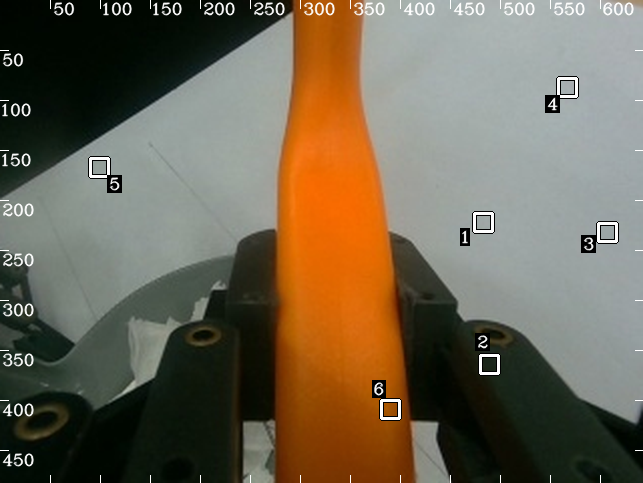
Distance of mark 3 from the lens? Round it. 21 centimetres
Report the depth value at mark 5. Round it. 32 centimetres
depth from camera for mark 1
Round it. 23 centimetres
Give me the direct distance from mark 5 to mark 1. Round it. 27 centimetres
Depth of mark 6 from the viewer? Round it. 7 centimetres
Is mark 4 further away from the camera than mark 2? yes
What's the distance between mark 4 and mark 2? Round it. 26 centimetres
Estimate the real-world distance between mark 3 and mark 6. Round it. 18 centimetres
